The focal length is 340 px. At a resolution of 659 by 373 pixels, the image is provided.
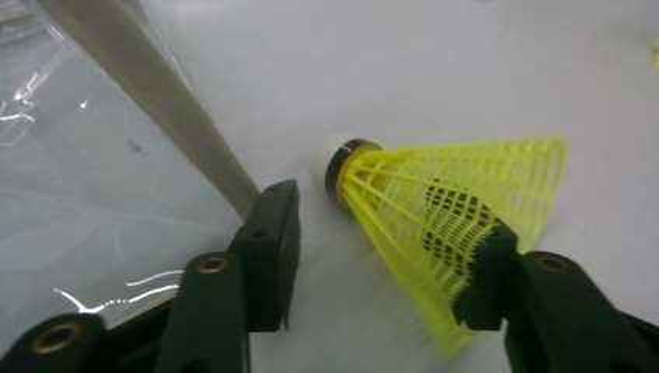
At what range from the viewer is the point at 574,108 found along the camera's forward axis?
0.163 metres

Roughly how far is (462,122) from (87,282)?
6.77 inches

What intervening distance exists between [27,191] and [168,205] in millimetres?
68

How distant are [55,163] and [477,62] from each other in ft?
0.725

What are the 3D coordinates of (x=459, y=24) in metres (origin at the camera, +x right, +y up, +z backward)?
(0.080, 0.099, -0.205)

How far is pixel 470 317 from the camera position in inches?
2.85

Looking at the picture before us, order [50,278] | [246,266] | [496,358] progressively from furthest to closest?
1. [50,278]
2. [496,358]
3. [246,266]

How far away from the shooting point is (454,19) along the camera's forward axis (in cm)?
20.8

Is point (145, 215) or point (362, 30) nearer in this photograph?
point (145, 215)

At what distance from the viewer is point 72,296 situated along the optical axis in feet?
0.401

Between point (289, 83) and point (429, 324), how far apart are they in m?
0.134

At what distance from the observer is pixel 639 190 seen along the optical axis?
137 mm

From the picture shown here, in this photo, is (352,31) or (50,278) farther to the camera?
(352,31)

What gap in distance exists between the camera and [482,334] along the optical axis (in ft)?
0.356

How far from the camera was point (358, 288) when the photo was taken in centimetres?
12.0

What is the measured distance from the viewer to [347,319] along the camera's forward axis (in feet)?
0.375

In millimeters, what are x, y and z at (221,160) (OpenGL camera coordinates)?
(-27, 6, -85)

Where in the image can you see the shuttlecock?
(443,210)
